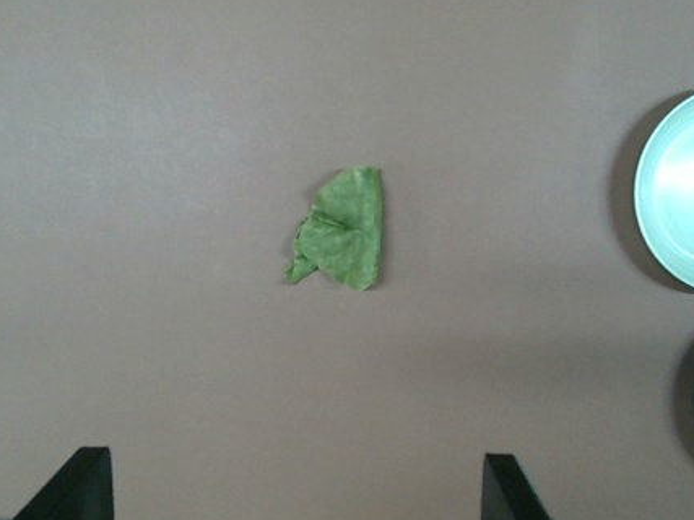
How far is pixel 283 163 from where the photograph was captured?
60.1cm

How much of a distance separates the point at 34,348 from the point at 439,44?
0.490 metres

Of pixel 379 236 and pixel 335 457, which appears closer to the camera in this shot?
pixel 379 236

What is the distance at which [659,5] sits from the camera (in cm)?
59.3

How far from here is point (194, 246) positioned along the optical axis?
1.989 feet

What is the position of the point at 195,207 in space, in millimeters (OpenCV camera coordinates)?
(-145, -51, 603)

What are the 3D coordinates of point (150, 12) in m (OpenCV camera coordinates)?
(-0.186, -0.235, 0.586)

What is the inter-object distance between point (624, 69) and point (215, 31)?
0.391 metres

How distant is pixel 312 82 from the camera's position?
594 millimetres

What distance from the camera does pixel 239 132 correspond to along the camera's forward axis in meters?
0.597

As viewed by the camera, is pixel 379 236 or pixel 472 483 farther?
pixel 472 483

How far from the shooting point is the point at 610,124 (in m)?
0.602

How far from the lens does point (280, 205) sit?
1.982ft

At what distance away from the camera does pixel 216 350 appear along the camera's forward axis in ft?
2.019

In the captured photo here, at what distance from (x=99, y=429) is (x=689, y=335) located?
1.930ft

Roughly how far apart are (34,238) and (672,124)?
614mm

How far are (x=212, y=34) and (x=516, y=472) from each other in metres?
0.544

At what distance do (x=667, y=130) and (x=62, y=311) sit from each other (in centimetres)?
60.1

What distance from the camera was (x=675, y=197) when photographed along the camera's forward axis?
1.970ft

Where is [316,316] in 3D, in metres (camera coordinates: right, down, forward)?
(-0.030, 0.054, 0.614)
